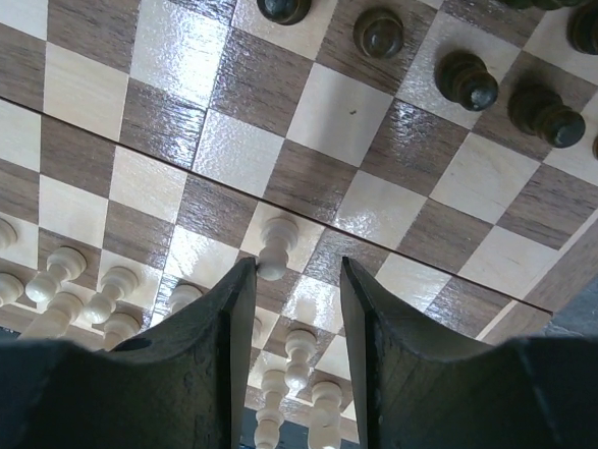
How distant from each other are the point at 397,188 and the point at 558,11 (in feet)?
0.25

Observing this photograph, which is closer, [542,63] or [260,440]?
[542,63]

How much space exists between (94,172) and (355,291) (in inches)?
4.87

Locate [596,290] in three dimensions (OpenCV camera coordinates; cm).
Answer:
(15.4, 3.4, 20.3)

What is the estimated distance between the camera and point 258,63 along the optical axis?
0.14 m

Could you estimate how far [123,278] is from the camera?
0.19 meters

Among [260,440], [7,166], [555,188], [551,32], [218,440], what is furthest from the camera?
[260,440]

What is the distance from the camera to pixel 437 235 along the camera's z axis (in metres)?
0.17

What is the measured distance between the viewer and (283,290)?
19.1 centimetres

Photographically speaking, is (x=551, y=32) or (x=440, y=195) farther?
(x=440, y=195)

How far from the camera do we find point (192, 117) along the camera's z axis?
15.0 cm

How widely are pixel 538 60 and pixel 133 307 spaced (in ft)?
0.68

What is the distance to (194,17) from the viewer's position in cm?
13.2

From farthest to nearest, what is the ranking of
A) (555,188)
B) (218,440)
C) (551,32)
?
(555,188), (551,32), (218,440)

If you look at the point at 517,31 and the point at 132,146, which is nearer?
the point at 517,31

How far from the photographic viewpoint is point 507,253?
16.7 centimetres

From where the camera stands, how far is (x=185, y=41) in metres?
0.14

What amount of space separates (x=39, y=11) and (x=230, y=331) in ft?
0.43

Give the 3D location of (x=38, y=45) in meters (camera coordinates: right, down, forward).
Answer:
(-0.094, -0.065, 0.142)

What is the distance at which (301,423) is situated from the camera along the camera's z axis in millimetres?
251

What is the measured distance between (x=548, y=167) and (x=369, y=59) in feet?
0.26

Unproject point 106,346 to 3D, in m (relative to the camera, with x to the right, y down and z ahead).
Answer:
(-0.096, 0.061, 0.200)

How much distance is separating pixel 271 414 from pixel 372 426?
135 mm
